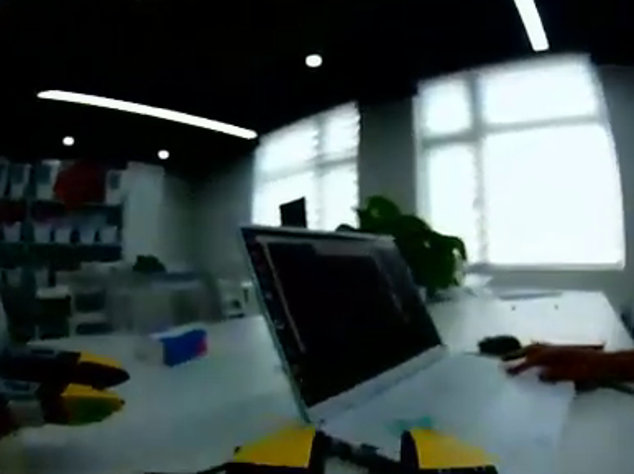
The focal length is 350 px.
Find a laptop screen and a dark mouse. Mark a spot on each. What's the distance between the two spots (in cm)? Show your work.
Laptop screen: pixel (339, 315), depth ≈ 44.8 cm
Dark mouse: pixel (495, 346), depth ≈ 67.3 cm
Offset across the image ≈ 32.0 cm
Depth offset = 67.3 - 44.8 = 22.5 cm
Distance = √(offset across the image² + depth offset²) = √(32.0² + 22.5²) = 39.1 cm
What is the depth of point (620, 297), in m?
2.055
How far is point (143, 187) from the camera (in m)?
4.308
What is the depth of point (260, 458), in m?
0.077
